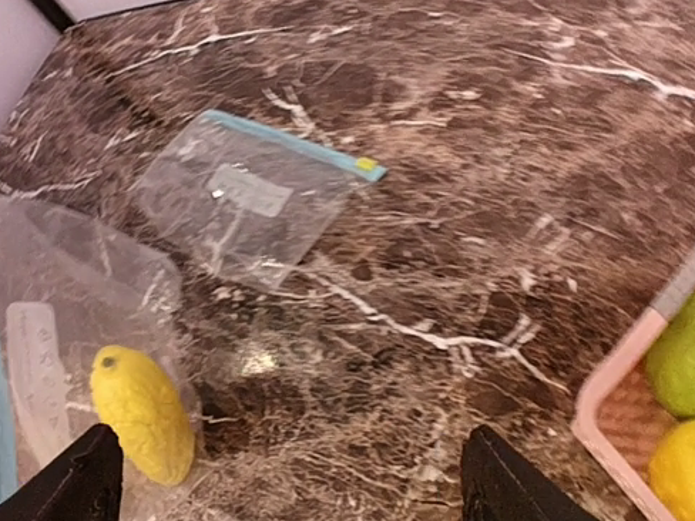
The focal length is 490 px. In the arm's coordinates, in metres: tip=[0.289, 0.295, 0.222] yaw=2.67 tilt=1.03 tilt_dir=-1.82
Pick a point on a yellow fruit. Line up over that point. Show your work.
Yellow fruit: pixel (143, 413)
Where the gripper would land: (414, 462)
Error right in the picture ≈ -0.138 m
Error up in the picture ≈ 0.027 m
Picture right, in the arm's axes = (cos(yaw), sin(yaw)) = (cos(2.67), sin(2.67)) = (-0.891, 0.454)
Picture up, in the arm's axes = (-sin(yaw), cos(yaw)) = (-0.454, -0.891)
Move = error right × picture right + error up × picture up = -0.138 × (-0.891, 0.454) + 0.027 × (-0.454, -0.891) = (0.111, -0.087) m
Target = tip + move = (0.289, 0.295) + (0.111, -0.087) = (0.400, 0.208) m
Distance to move = √(0.111² + (-0.087)²) = 0.141 m
Already lined up (within 0.02 m)? 0.141 ≥ 0.02, so no
